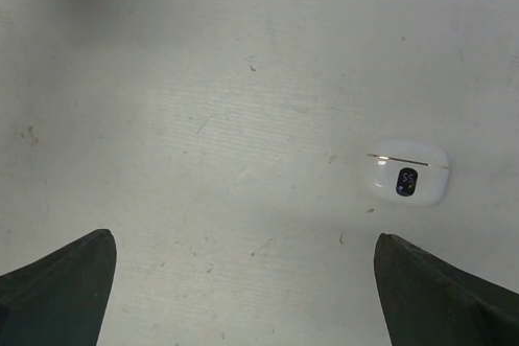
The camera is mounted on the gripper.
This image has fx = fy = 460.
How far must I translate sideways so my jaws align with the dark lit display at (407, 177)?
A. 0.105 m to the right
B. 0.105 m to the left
A. 0.105 m to the right
